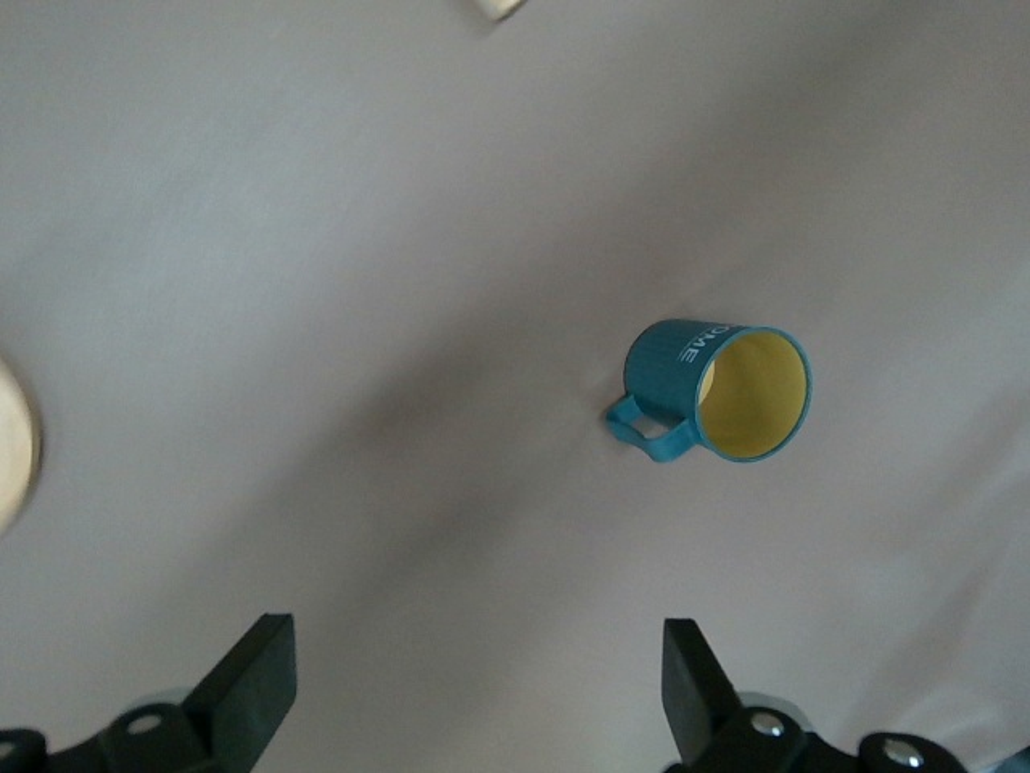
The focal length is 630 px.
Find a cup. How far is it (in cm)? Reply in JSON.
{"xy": [757, 379], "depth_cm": 40.1}
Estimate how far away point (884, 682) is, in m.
0.58
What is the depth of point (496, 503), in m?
0.42
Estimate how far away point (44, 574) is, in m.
0.35
